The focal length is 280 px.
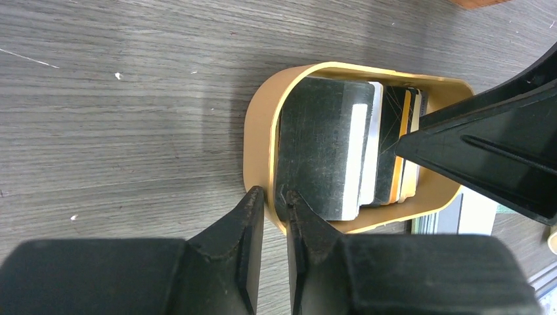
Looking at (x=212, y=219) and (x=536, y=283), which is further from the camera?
(x=536, y=283)

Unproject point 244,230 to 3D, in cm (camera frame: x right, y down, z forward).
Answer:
(-1.0, 2.2, 8.7)

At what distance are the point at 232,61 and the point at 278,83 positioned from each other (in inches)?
1.36

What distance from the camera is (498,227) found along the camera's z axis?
394mm

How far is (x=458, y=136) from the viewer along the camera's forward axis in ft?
0.512

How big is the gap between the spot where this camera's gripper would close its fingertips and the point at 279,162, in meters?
0.020

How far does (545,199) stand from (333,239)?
133mm

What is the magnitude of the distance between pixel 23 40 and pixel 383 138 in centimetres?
19.8

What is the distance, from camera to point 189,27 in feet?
0.481

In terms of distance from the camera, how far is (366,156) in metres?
0.188

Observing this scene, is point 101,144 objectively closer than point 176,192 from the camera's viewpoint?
Yes

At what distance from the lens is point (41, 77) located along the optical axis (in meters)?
0.121

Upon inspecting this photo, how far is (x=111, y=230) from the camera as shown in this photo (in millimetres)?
148

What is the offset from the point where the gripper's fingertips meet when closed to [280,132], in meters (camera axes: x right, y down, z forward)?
(0.004, -0.033, 0.008)

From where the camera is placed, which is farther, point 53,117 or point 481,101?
point 481,101

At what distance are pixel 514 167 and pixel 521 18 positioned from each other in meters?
0.272

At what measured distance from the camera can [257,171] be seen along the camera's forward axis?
15.0 centimetres

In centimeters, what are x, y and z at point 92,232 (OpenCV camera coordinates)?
(-9.5, 3.7, 14.4)

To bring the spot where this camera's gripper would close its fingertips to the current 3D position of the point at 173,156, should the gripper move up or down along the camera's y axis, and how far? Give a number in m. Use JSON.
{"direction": "up", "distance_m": 0.019}

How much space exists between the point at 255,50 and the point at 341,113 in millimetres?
62

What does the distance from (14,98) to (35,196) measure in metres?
0.044

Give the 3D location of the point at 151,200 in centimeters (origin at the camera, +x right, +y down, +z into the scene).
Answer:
(-7.0, 2.3, 15.5)

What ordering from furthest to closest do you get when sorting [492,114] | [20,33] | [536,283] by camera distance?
[536,283] > [492,114] > [20,33]

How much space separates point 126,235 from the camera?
152 millimetres

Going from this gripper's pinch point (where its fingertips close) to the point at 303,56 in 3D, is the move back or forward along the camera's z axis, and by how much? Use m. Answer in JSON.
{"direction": "forward", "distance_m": 0.034}

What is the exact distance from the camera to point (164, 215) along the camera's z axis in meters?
0.160

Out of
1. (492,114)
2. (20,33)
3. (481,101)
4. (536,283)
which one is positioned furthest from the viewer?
(536,283)
